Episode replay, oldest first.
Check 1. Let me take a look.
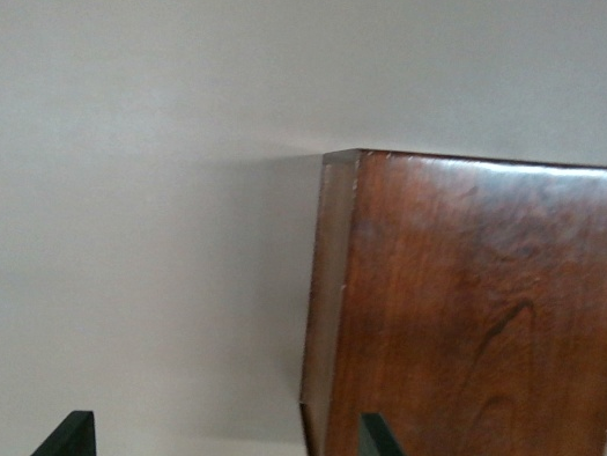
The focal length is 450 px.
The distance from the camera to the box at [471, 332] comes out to 0.39 m.
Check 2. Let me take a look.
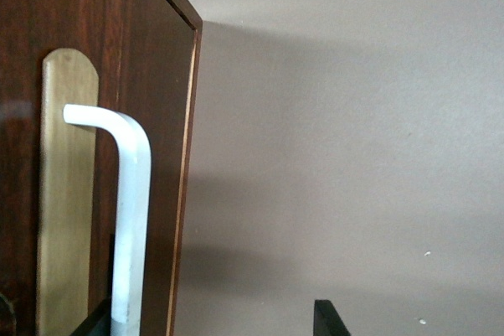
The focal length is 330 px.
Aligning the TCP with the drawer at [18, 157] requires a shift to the left.
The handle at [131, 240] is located 0.07 m from the end effector's fingertips.
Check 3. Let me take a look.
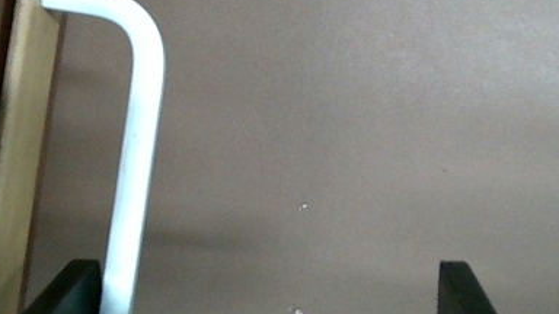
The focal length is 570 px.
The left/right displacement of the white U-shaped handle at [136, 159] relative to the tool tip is 0.03 m to the left.
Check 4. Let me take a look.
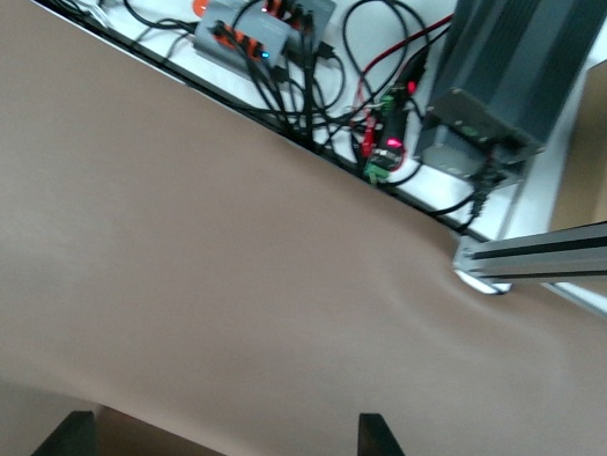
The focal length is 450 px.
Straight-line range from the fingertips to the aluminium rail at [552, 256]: 0.37 m.
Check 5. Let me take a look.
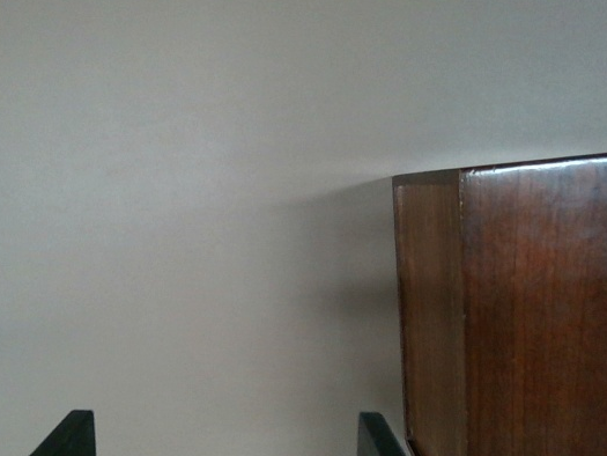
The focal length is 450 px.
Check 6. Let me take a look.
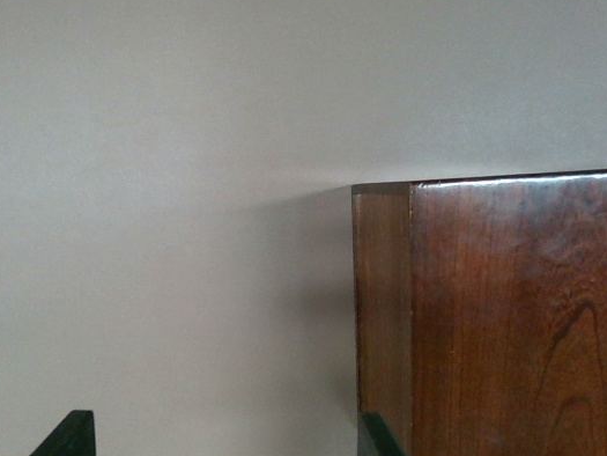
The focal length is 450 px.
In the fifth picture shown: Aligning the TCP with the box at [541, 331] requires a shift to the right.
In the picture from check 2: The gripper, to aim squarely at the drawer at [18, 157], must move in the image up.
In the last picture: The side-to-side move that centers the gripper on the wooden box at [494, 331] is 0.22 m to the right.
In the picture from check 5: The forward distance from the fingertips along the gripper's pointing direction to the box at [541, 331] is 0.18 m.
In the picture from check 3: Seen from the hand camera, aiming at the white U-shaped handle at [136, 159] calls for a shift up.
